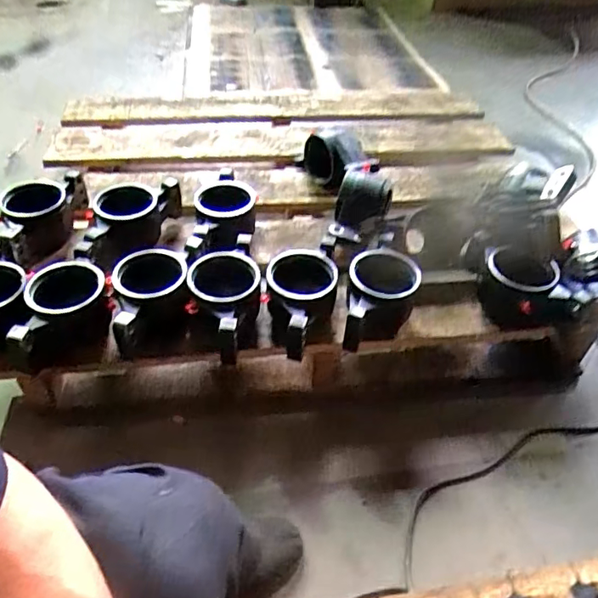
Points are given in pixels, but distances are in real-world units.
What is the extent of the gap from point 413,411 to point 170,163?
819mm

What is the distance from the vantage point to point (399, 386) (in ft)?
3.312

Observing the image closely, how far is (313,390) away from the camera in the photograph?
0.947 metres

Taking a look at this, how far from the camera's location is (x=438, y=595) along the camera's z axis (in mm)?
629

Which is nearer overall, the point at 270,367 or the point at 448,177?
the point at 270,367

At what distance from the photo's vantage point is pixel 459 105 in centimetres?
173.6

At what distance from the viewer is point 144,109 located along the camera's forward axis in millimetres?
1413

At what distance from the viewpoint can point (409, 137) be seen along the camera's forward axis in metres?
1.584

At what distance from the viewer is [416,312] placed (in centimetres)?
95.8

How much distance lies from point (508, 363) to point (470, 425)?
5.95 inches

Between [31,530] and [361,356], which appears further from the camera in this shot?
[361,356]

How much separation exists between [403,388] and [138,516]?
2.488ft

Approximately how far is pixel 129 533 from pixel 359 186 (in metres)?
0.916

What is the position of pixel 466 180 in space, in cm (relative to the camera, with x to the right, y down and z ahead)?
(42.5, -30.0, 134.1)

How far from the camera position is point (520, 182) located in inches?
43.48

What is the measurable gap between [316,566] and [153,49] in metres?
1.969

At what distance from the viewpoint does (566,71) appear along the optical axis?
250.1 centimetres

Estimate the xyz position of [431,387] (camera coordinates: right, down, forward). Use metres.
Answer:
(0.253, 0.169, 1.006)

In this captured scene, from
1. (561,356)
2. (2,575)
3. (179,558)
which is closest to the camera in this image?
(2,575)

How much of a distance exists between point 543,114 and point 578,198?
0.539 metres

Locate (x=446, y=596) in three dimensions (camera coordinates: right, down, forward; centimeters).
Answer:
(17.5, 35.3, 62.8)

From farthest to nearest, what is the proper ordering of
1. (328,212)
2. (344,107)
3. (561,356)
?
(344,107)
(328,212)
(561,356)

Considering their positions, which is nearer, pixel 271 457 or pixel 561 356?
pixel 271 457
